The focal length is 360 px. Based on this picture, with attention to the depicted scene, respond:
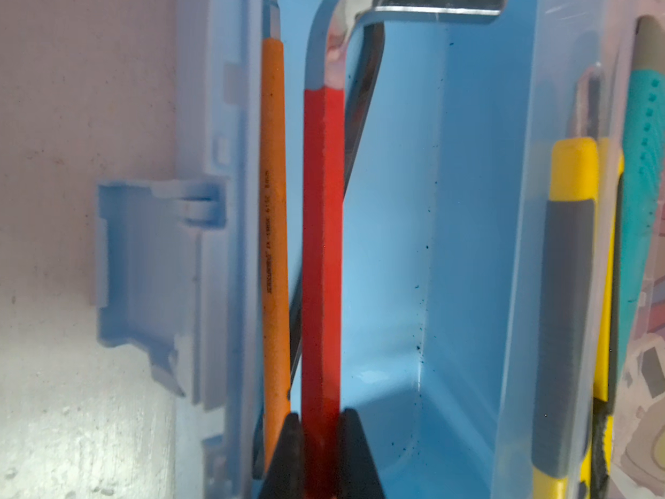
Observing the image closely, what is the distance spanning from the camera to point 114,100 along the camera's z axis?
11.0 cm

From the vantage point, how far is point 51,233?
106mm

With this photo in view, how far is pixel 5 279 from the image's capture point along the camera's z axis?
10.1 centimetres

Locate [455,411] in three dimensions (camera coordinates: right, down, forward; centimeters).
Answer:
(6.5, 8.0, 20.1)

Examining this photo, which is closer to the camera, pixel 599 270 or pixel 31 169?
pixel 31 169

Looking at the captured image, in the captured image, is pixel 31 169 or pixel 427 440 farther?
pixel 427 440

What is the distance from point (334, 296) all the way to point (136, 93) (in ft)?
0.300

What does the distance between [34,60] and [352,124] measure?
0.116 m

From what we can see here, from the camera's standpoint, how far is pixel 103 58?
0.349ft

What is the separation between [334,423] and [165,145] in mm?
99

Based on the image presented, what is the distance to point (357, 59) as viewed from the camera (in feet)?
0.529

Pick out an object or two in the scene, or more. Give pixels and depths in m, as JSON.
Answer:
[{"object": "orange hex key", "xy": [274, 195], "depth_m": 0.134}, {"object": "red hex key", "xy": [322, 250], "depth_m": 0.086}]

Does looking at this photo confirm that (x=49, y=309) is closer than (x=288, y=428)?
No

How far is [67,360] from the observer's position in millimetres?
114

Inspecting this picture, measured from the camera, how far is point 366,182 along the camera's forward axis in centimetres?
17.4

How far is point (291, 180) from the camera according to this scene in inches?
5.89

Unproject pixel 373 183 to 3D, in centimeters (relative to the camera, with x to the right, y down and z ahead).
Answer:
(2.0, -3.1, 17.7)

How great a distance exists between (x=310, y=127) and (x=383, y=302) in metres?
0.124
